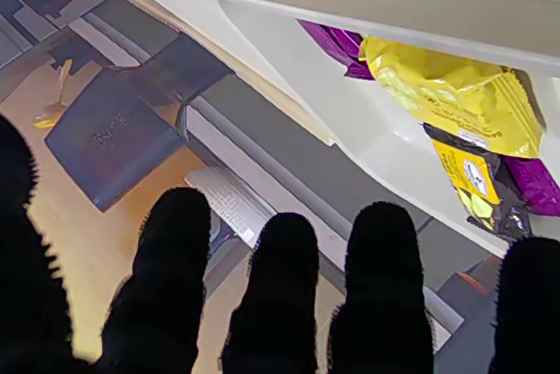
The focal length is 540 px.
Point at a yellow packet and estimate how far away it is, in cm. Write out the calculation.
Location: (462, 93)
Edges: (368, 66), (538, 122)
Apparent span = sqrt((538 - 368)^2 + (122 - 66)^2) = 179 px
Physical span ≈ 7.7 cm
Depth = focal length * physical span / apparent span = 540 * 7.7 / 179 = 23.2 cm
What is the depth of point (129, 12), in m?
0.830
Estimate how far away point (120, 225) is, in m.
0.658
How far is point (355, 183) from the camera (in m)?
0.579
